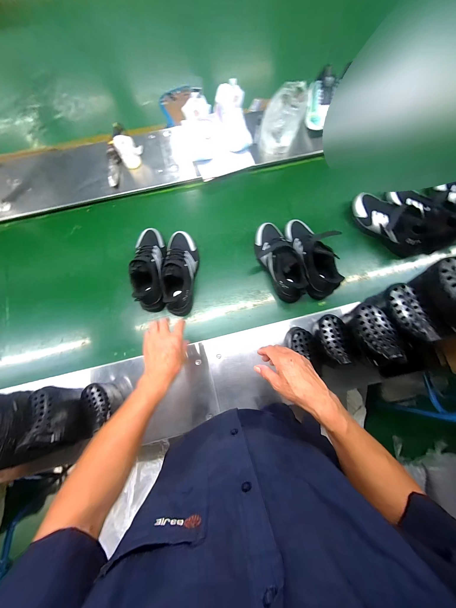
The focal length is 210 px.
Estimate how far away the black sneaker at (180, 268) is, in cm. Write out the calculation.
Edge pixels: (185, 232), (173, 314)
Actual span across the view ≈ 26.0 cm
Span in the image = √((185 - 173)² + (314 - 232)²) = 83 px
Depth = focal length · actual span / span in the image = 210 · 26.0 / 83 = 65.8 cm
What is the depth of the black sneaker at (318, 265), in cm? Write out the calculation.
Edge pixels: (295, 219), (325, 298)
Actual span across the view ≈ 25.7 cm
Span in the image = √((325 - 295)² + (298 - 219)²) = 85 px
Depth = focal length · actual span / span in the image = 210 · 25.7 / 85 = 63.5 cm
